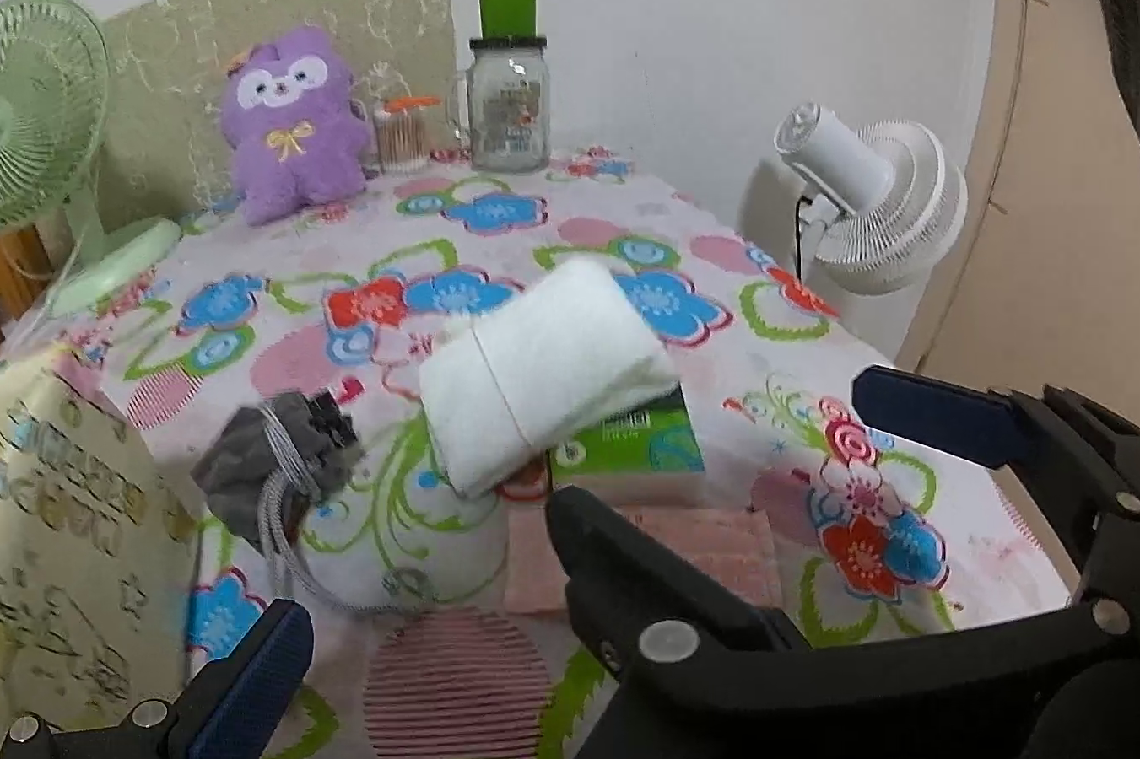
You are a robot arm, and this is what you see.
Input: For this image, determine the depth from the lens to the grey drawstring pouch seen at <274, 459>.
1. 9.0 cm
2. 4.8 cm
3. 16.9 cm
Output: 3.
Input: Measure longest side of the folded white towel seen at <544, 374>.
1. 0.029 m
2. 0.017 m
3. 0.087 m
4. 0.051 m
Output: 3.
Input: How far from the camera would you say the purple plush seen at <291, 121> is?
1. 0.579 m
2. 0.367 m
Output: 2.
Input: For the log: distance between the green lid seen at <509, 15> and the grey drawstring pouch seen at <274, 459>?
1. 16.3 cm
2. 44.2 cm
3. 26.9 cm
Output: 2.
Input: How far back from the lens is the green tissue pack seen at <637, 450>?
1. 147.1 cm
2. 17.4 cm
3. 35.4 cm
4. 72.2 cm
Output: 2.
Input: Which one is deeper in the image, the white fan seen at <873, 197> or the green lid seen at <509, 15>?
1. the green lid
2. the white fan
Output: 2.
